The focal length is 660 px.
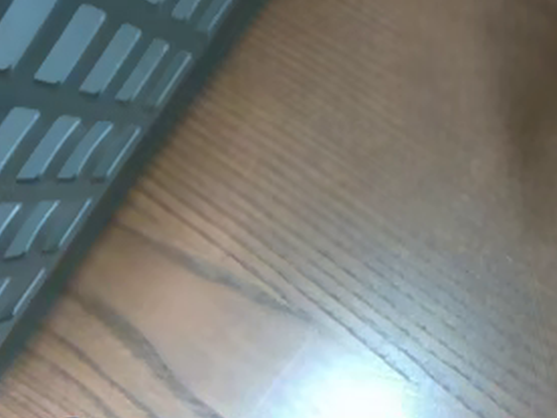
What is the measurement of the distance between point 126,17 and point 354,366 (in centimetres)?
17.2

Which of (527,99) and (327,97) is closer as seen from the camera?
(527,99)

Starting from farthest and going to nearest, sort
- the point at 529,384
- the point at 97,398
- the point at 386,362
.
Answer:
the point at 97,398
the point at 386,362
the point at 529,384

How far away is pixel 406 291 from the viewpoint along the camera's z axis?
0.950 ft

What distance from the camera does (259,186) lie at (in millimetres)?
315

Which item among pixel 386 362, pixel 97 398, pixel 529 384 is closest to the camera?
pixel 529 384

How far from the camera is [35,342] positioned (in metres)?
0.35

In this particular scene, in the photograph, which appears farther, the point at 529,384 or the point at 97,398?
the point at 97,398

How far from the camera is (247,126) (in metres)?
0.32

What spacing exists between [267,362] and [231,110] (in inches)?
4.71

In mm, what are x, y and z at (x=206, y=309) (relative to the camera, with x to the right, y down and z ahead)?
(-32, 48, 322)

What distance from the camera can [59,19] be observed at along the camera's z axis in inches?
7.84

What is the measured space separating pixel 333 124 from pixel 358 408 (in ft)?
0.43

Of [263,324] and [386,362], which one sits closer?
[386,362]

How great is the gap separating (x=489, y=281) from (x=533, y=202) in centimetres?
4.0

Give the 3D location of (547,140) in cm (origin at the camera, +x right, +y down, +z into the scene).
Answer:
(11.7, -3.0, 27.1)

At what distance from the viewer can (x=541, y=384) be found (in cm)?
26.8

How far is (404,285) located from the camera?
0.952 ft

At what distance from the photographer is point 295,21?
1.022 feet

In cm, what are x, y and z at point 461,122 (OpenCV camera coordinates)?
(8.1, -3.9, 28.4)

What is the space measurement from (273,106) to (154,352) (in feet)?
0.43

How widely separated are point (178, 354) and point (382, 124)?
0.15 m

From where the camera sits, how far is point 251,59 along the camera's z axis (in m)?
0.32
